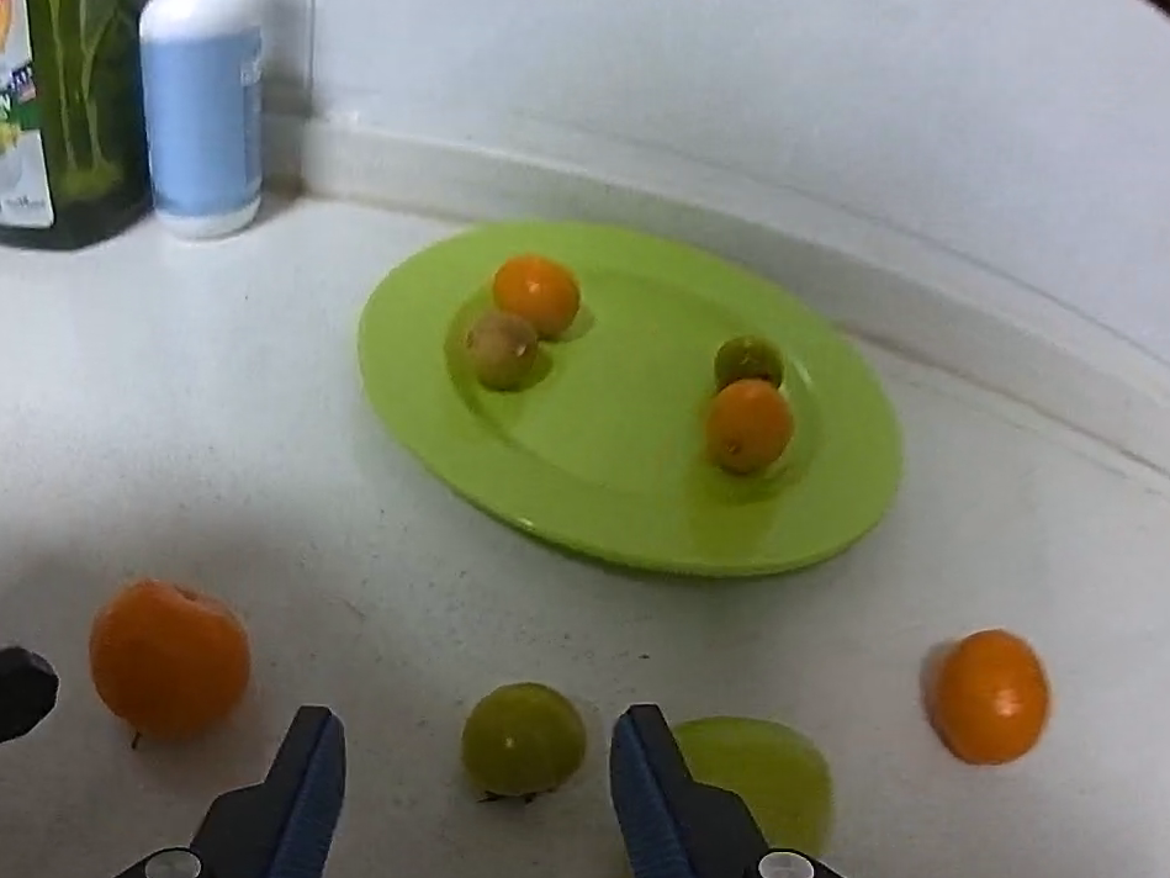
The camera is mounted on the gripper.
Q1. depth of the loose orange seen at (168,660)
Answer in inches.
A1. 6.4

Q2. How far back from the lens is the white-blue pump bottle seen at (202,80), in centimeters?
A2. 29.5

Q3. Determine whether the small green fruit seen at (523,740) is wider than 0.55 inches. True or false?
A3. True.

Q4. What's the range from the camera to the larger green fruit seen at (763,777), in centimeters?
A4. 14.5

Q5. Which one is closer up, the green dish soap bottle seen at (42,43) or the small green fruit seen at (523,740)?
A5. small green fruit

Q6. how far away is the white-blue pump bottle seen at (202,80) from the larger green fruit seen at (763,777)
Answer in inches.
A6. 13.9

